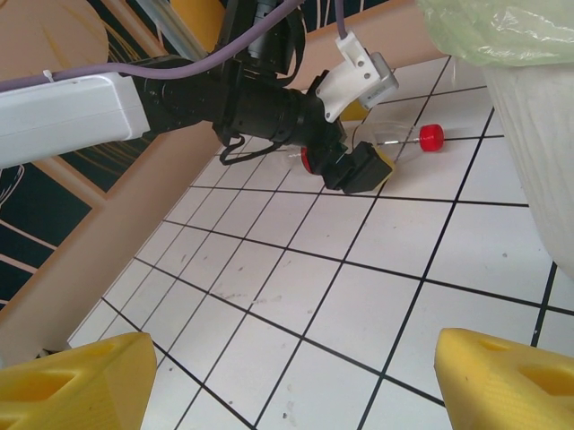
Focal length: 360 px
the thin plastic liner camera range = 140 millimetres
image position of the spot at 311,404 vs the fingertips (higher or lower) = lower
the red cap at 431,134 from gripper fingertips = 381 millimetres
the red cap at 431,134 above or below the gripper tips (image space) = above
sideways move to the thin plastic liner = right: 76 millimetres
